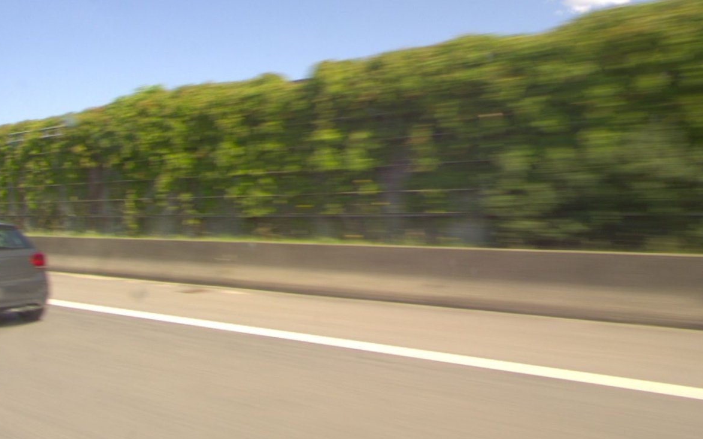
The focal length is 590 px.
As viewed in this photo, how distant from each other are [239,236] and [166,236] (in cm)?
286

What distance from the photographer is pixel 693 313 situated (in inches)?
268

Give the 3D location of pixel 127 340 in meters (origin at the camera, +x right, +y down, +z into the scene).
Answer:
(-2.59, 1.37, 7.38)

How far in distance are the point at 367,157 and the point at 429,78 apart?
2171 mm

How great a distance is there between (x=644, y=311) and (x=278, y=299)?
6.01 meters

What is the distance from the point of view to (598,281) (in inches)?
303

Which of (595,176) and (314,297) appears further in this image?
(314,297)

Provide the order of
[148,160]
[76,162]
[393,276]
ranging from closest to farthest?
[393,276] < [148,160] < [76,162]

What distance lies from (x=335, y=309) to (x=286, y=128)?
19.5 ft

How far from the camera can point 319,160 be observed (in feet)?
42.7

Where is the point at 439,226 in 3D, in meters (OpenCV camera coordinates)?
(1.76, 0.12, 11.53)

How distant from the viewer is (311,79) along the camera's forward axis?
13101 mm

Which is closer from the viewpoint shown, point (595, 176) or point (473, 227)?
point (595, 176)

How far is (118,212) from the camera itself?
61.8 ft

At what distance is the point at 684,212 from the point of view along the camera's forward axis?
8.17m

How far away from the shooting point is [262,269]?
11.9 metres

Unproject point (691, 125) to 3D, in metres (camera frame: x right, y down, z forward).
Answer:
(5.16, -1.38, 8.32)

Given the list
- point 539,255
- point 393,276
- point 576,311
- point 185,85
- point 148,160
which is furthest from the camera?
point 148,160

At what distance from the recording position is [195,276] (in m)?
13.0

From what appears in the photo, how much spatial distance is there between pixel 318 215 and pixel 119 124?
7698 millimetres

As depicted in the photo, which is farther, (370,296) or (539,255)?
(370,296)

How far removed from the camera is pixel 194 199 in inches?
645

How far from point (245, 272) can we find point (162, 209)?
246 inches
